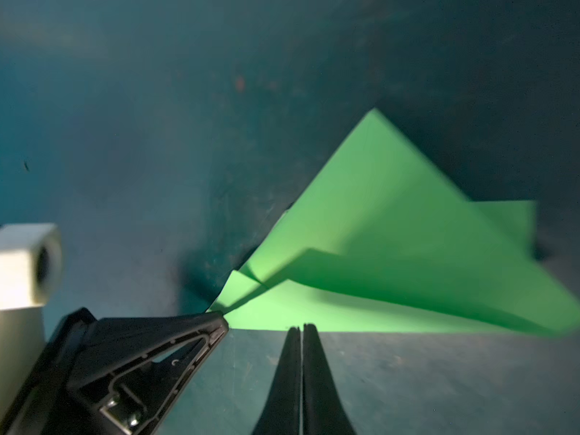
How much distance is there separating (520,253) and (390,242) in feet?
0.146

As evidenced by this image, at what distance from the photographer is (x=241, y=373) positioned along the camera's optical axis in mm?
192

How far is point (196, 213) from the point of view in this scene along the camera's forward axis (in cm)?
16.4

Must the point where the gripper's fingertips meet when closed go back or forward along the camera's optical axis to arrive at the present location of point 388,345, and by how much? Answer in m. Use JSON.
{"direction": "forward", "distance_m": 0.032}

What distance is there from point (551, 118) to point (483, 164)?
0.073 ft

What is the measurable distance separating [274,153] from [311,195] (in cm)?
2.9

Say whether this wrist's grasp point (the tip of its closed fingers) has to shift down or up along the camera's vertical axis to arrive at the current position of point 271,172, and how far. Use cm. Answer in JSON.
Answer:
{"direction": "up", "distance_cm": 6.8}

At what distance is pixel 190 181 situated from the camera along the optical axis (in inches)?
6.23

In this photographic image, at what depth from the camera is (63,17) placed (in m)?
0.168

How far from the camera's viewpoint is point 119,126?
0.174m

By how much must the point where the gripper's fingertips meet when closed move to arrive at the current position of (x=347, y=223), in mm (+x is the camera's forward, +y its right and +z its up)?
(19, 27, 42)

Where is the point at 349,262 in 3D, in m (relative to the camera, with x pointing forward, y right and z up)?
(0.120, 0.029, -0.020)

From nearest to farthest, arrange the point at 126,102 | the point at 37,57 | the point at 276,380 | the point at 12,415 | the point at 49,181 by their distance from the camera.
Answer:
the point at 276,380, the point at 12,415, the point at 126,102, the point at 37,57, the point at 49,181

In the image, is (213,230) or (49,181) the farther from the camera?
(49,181)

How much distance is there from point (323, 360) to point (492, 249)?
2.89 inches

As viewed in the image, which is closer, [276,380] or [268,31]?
[276,380]

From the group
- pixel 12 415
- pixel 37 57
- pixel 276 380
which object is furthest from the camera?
pixel 37 57

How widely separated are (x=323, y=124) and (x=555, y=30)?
79 millimetres

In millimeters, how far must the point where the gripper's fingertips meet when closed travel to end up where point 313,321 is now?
50

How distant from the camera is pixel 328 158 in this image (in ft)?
0.374

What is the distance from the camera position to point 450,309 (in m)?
0.103

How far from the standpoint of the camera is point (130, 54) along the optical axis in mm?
150

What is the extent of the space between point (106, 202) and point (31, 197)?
147 mm

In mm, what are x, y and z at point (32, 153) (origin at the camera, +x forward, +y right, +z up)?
(244, -257, 61)

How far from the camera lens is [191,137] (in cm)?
14.7

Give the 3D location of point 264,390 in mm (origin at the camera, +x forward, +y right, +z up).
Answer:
(185, -19, -117)

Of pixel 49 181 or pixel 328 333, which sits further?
pixel 49 181
